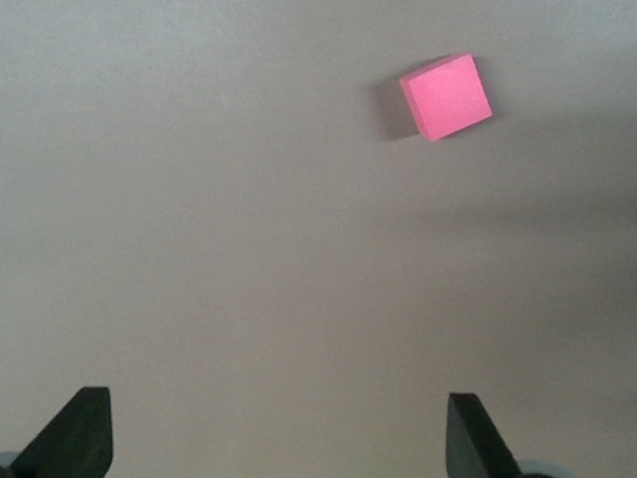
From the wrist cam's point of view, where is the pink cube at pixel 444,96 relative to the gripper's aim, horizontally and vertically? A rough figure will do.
right 124 millimeters, then up 131 millimeters
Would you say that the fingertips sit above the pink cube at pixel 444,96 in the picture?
no
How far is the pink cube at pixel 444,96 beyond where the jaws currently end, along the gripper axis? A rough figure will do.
355 millimeters
